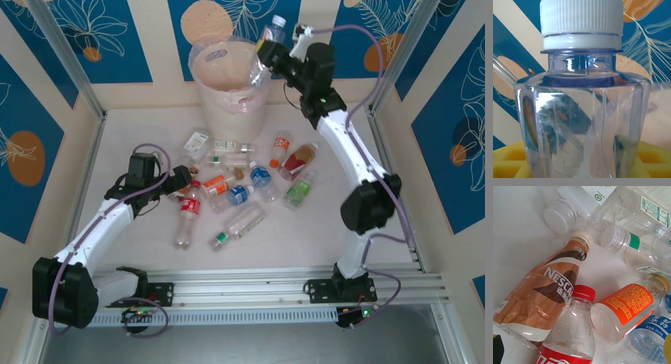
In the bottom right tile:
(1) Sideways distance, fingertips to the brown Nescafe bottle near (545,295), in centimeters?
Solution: Looks like 3.6 cm to the left.
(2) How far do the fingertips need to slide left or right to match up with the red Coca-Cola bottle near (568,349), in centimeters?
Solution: It's 1.4 cm to the left.
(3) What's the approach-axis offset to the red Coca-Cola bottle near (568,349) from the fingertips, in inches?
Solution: Still 2.0 in.
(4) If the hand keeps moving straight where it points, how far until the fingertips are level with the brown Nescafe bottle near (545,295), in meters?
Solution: Roughly 0.067 m ahead of the tips.
